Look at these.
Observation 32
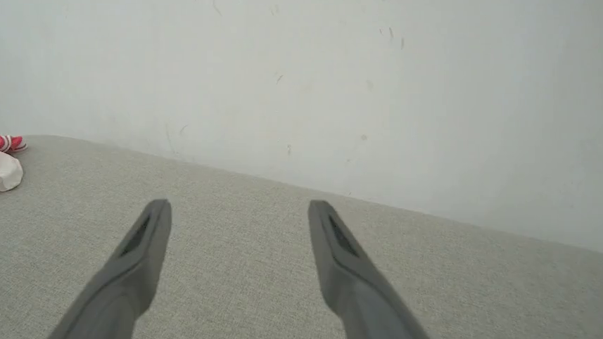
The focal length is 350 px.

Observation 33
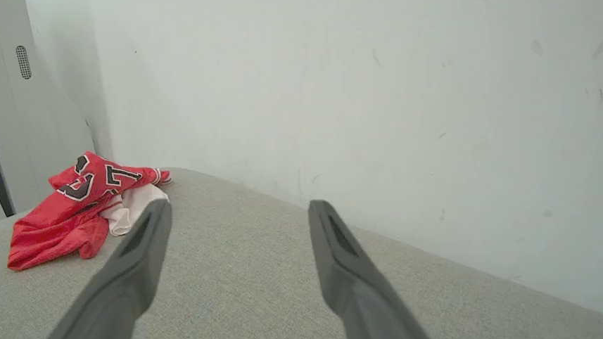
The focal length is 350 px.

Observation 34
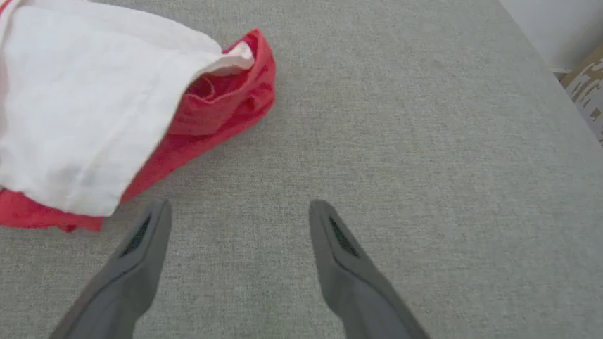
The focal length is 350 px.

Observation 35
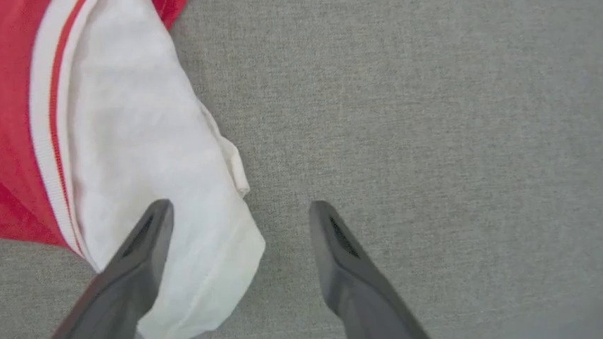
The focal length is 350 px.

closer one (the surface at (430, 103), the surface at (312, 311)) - The surface at (312, 311)
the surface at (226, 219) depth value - 0.14 meters
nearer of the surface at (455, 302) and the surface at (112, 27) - The surface at (112, 27)
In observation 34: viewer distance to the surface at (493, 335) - 0.18 meters
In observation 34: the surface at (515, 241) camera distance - 0.21 meters
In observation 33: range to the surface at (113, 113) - 1.04 meters
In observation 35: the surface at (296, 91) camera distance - 0.18 meters
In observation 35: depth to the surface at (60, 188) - 0.12 meters
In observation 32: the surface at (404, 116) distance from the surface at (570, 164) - 0.23 meters
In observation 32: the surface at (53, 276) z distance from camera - 0.28 meters
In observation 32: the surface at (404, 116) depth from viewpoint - 0.57 meters
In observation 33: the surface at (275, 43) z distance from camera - 0.67 meters
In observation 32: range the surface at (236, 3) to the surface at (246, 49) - 0.07 meters
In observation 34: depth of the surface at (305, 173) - 0.20 meters
